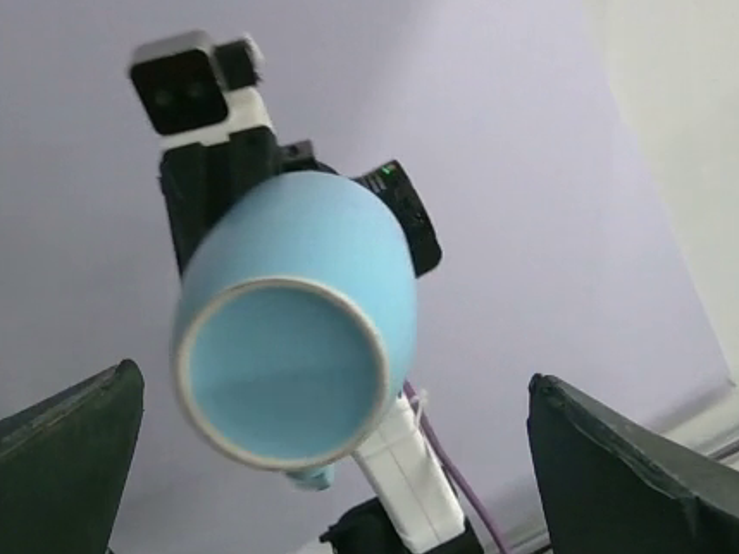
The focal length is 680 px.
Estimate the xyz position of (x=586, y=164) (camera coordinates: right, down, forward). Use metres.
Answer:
(0.277, -0.144, 0.869)

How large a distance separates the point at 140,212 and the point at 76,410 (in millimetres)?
754

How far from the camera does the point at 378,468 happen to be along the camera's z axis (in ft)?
1.636

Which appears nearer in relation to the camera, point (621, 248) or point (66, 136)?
point (66, 136)

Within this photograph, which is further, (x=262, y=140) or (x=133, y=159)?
(x=133, y=159)

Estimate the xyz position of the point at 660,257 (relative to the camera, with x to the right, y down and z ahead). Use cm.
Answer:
(38.6, -2.6, 89.9)

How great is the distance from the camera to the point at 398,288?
190mm

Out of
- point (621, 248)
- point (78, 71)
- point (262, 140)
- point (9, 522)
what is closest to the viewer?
point (9, 522)

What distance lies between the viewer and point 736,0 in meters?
0.883

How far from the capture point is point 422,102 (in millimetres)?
840

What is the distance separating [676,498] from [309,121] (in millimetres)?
790

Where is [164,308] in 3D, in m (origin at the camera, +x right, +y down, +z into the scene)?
(-0.257, 0.040, 0.842)

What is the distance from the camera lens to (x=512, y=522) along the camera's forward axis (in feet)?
3.037

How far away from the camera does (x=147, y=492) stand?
0.868m

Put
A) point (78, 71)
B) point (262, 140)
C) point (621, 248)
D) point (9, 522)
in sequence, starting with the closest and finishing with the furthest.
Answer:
point (9, 522)
point (262, 140)
point (78, 71)
point (621, 248)

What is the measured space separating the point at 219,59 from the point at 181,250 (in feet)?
0.342

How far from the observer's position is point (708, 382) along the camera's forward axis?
939mm

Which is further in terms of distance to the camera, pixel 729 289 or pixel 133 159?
pixel 729 289

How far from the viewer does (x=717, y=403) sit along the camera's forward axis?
3.140 ft

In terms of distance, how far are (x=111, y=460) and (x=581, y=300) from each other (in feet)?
2.728

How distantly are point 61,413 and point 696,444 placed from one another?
3.362 ft

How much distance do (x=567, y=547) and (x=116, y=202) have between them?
797mm

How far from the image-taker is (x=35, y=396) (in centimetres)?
84.2
